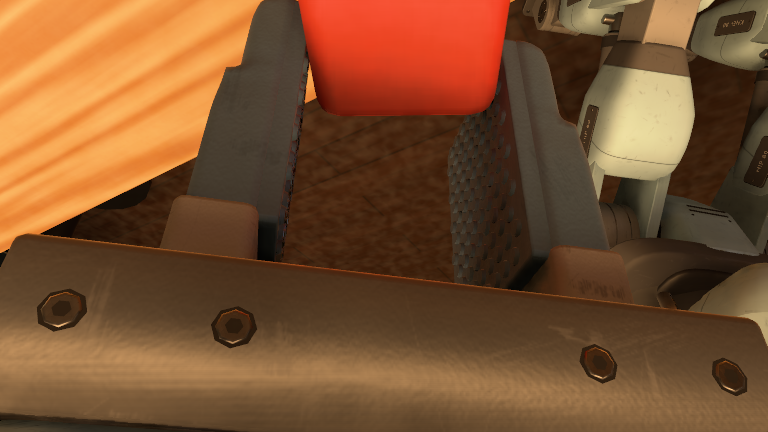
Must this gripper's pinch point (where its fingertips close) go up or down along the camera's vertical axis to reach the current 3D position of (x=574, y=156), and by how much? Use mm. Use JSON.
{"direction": "down", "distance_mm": 18}

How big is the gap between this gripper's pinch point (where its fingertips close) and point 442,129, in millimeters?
1676

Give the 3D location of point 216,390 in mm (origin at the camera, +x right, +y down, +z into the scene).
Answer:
(-17, 18, 58)

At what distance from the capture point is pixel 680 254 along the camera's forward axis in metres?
0.849

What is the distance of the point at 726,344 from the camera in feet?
0.244

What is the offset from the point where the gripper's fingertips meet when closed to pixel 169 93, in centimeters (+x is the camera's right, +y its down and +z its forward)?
(-26.7, -12.3, 57.8)

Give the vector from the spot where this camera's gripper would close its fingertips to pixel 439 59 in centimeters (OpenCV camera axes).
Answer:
(0.8, 0.2, -3.0)

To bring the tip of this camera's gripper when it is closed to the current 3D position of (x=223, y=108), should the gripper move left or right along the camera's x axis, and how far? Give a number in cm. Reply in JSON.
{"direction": "left", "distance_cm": 2.6}

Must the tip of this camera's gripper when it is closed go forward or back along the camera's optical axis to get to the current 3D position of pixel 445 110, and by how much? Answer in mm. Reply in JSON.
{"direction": "back", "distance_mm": 20}

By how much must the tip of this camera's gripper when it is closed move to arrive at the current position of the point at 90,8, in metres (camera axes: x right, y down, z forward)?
(-0.317, -0.195, 0.485)

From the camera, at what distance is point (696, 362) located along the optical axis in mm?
72

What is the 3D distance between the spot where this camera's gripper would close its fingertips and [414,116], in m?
1.636

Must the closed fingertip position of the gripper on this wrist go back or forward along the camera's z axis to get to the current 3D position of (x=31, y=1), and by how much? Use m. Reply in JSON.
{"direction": "forward", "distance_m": 0.481}

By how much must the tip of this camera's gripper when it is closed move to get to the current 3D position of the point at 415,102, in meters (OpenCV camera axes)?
(0.005, 0.007, -0.022)

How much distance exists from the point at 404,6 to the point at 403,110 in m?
0.023

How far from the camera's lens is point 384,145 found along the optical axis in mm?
1847

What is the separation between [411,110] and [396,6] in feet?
0.075

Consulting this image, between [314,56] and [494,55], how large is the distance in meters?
0.031

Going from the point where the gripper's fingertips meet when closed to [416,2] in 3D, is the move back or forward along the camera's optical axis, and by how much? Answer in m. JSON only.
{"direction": "back", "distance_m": 0.039}

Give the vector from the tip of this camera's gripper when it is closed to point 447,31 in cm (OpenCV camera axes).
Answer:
(0.9, -0.2, -3.5)
